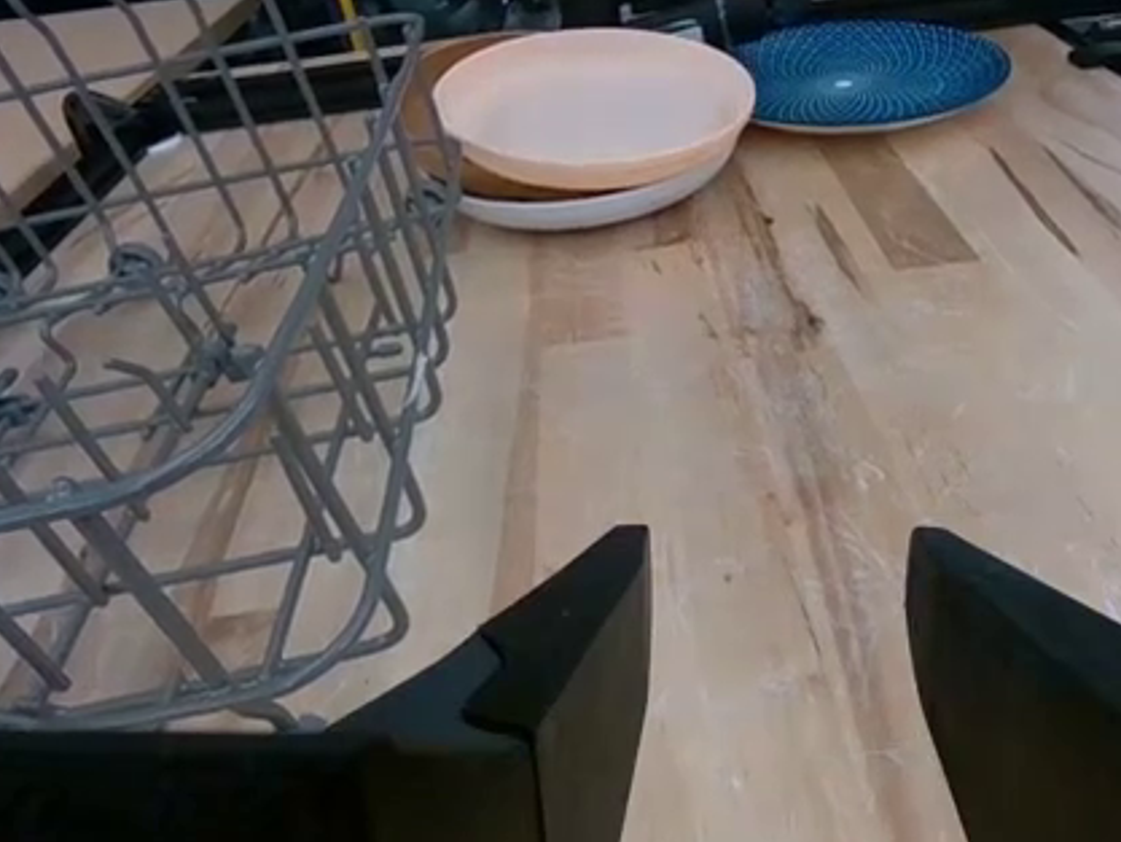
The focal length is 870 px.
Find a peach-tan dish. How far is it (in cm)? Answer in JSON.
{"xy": [590, 106], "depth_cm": 55.4}
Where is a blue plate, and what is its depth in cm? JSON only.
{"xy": [850, 76], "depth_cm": 60.0}
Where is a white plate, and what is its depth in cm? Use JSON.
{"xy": [611, 208], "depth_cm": 46.5}
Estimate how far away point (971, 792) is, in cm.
8.4
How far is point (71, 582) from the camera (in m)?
0.31
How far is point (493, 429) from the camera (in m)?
0.36
